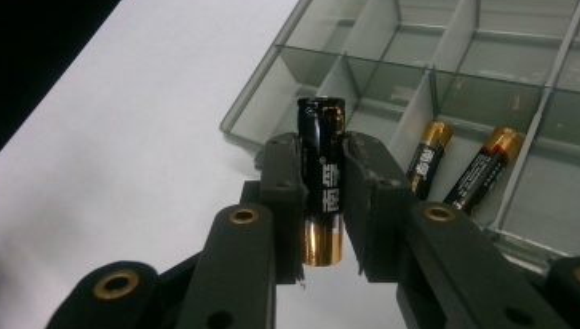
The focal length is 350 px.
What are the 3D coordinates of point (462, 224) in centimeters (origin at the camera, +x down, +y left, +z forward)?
(1.2, -3.5, 7.0)

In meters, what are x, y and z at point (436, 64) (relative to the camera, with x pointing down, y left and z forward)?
(-0.048, -0.071, 0.167)

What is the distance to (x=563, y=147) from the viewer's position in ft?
0.528

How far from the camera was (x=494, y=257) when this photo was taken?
0.060 m

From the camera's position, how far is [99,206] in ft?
0.919

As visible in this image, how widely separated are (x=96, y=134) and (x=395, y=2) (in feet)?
0.920

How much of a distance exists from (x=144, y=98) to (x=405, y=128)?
0.251m

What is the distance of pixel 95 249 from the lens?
0.853ft

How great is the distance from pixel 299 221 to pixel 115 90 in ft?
1.103

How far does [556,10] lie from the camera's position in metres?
0.192

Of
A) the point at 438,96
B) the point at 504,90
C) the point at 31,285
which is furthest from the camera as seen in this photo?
the point at 31,285

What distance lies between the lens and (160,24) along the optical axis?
0.371 metres

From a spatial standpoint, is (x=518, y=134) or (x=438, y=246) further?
(x=518, y=134)

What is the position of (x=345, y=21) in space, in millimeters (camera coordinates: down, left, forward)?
(-105, -41, 256)

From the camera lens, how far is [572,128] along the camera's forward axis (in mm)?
150

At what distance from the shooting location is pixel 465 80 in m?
0.155

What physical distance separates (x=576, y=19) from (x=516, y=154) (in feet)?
0.197

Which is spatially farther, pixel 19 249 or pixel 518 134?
pixel 19 249

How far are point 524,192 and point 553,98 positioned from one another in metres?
0.045

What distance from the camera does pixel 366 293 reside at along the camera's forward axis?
169mm

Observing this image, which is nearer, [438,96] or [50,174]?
[438,96]

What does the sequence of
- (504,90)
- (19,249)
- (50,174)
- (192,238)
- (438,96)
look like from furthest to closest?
(50,174) → (19,249) → (192,238) → (438,96) → (504,90)
